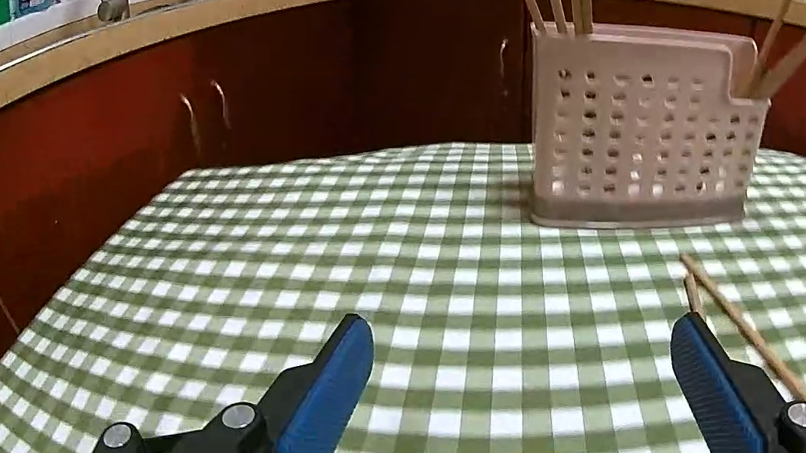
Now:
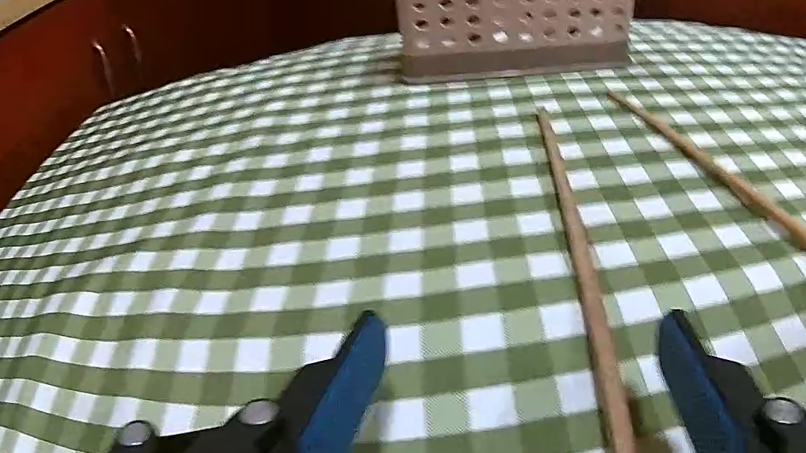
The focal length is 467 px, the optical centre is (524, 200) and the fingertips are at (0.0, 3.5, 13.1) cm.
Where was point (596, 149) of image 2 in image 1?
[725, 325]
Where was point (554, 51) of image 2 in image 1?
[680, 205]
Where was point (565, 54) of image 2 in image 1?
[689, 208]
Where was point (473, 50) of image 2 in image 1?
[606, 200]
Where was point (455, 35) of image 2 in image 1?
[591, 184]
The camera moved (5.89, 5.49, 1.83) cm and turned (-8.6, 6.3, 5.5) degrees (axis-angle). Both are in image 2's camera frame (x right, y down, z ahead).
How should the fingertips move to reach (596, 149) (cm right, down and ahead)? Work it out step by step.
In image 1: (725, 325)
Lens distortion: too large to triangulate
Estimated depth ≈ 26.5 cm
Right of the camera ≈ 4.2 cm
Down from the camera ≈ -3.0 cm
Offset = (right, down, depth) − fingertips = (4.2, -3.0, 26.5) − (0.0, 3.5, 13.1) = (4.2, -6.5, 13.4) cm
Would the fingertips close on that exact spot? no
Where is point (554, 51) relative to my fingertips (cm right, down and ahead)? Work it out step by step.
In image 1: (680, 205)
Lens distortion: too large to triangulate
Estimated depth ≈ 34.7 cm
Right of the camera ≈ 2.3 cm
Down from the camera ≈ -11.6 cm
Offset = (right, down, depth) − fingertips = (2.3, -11.6, 34.7) − (0.0, 3.5, 13.1) = (2.3, -15.1, 21.6) cm
Would the fingertips close on that exact spot? no
